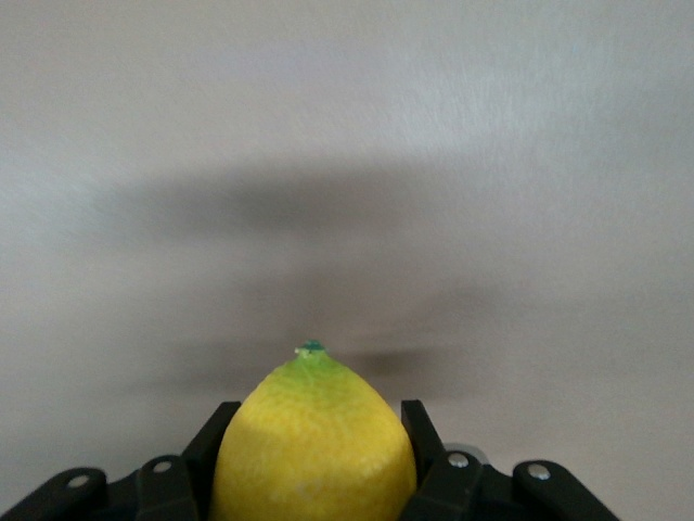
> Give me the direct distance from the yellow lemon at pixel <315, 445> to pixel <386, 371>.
Approximately 90 mm.
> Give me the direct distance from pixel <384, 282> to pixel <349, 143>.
Approximately 59 mm.
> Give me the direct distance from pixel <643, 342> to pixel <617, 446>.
Approximately 51 mm.
